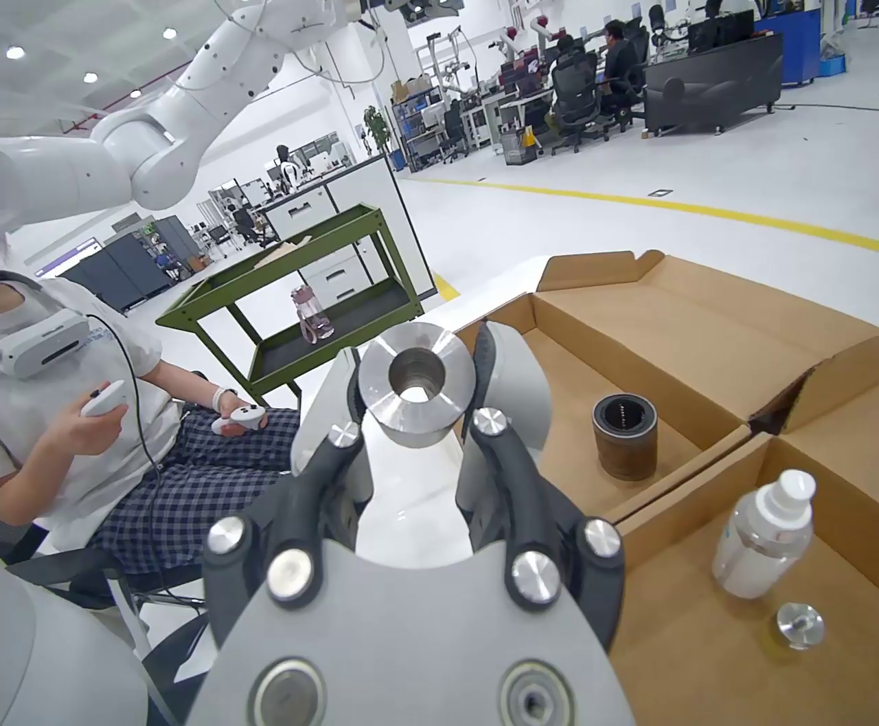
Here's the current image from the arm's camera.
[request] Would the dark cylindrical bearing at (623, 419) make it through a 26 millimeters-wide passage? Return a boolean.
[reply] False
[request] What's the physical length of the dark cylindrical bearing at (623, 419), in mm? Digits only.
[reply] 82
